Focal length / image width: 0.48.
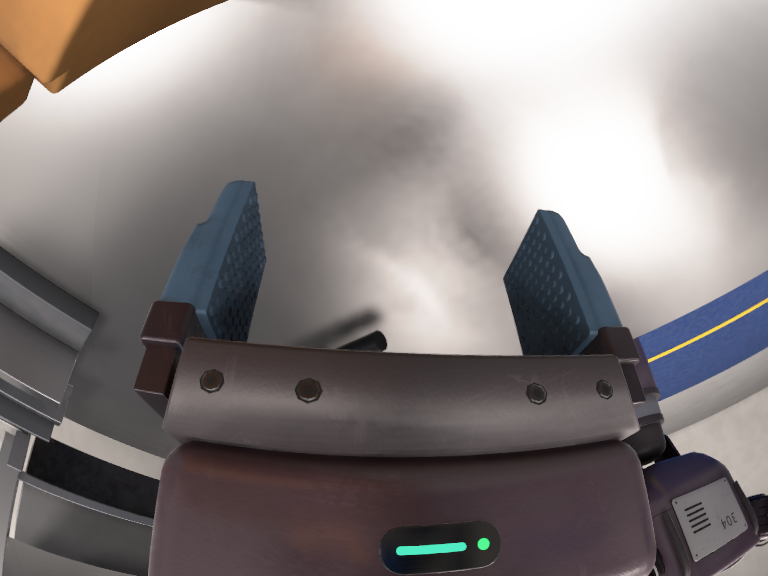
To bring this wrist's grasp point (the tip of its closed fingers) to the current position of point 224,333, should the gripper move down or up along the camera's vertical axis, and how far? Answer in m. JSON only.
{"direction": "down", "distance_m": 0.031}

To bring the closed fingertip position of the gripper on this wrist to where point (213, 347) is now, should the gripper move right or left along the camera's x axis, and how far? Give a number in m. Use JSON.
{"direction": "left", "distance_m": 0.036}

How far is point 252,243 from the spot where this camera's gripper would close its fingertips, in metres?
0.05

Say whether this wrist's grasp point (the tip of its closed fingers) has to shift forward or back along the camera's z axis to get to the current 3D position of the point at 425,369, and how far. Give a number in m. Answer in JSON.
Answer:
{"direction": "back", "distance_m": 0.062}

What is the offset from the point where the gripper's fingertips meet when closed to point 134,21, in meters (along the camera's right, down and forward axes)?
(-0.065, -0.046, -0.070)

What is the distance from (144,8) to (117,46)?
0.043 ft

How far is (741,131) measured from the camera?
0.555 feet

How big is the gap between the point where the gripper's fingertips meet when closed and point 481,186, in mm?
124

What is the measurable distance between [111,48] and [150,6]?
1.4 cm

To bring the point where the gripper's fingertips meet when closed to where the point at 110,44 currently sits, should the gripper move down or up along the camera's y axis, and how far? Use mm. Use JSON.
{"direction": "up", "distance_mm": 39}

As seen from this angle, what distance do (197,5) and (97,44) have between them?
0.06 m

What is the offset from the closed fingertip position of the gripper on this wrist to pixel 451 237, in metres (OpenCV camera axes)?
(0.044, -0.017, 0.133)

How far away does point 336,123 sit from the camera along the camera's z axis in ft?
0.64

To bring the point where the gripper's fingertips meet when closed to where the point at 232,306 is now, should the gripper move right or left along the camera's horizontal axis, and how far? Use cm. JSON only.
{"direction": "left", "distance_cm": 4.6}

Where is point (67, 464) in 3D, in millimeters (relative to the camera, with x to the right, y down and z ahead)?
(-1024, 571, 797)

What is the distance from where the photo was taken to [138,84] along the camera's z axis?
161 millimetres

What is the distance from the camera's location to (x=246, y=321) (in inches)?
4.46

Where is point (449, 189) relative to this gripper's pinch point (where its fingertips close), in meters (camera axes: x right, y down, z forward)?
(0.038, -0.044, 0.101)

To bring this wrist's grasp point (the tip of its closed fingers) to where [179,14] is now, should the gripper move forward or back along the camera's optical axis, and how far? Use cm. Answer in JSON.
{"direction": "back", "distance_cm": 4.3}

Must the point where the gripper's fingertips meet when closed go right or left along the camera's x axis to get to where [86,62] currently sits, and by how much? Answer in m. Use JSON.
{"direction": "left", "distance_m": 0.071}
